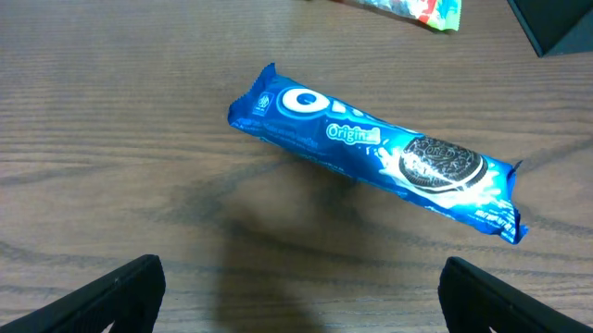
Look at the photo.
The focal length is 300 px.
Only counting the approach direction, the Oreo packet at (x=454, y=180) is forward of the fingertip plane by 7.5 centimeters.
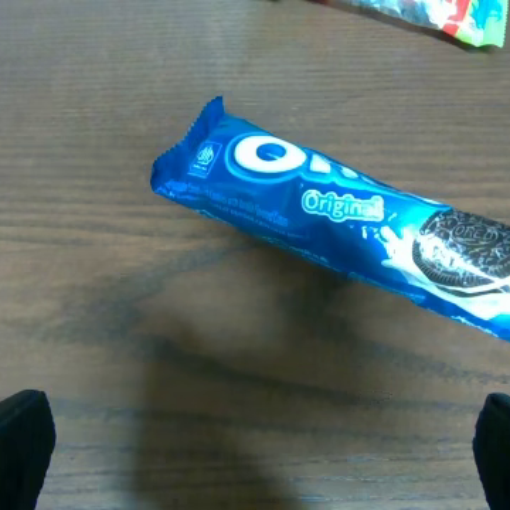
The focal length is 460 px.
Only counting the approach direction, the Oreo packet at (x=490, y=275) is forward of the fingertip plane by 7.6 centimeters.
